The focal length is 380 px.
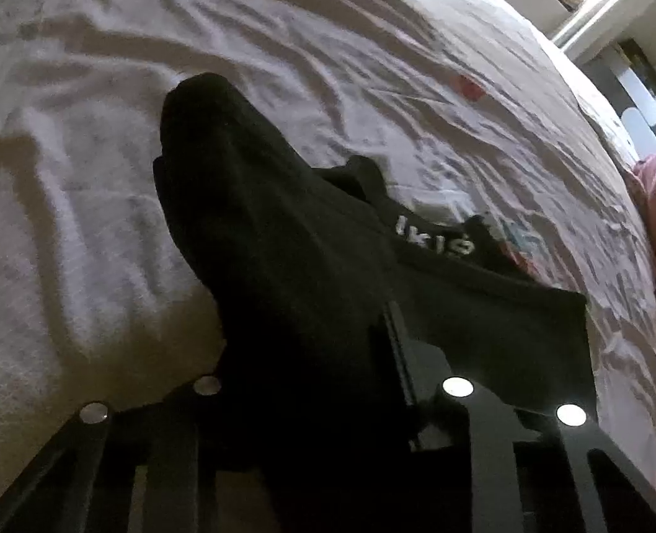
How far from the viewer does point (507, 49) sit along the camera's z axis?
747mm

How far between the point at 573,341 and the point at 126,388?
0.376 meters

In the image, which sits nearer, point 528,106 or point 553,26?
point 528,106

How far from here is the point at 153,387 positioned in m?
0.167

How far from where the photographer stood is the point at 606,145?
2.839 feet

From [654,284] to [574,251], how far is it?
50.0 centimetres

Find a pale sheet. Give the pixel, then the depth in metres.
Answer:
(208,15), 0.270 metres

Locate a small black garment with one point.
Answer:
(282, 250)

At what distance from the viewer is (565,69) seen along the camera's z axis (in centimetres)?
109.7

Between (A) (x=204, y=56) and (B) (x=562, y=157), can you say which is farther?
(B) (x=562, y=157)

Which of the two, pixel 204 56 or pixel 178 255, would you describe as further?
pixel 204 56

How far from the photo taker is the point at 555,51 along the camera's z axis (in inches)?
47.28

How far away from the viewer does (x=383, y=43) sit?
0.384m

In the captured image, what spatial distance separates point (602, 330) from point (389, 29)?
468 millimetres

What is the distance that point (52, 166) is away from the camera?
16.7 cm

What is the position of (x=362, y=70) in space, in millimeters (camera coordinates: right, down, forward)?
(35, -196, 347)

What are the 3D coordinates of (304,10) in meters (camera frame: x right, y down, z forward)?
(-0.026, -0.269, 0.339)

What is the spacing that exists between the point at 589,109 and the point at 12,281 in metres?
1.401

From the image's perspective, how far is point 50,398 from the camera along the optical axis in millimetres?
136
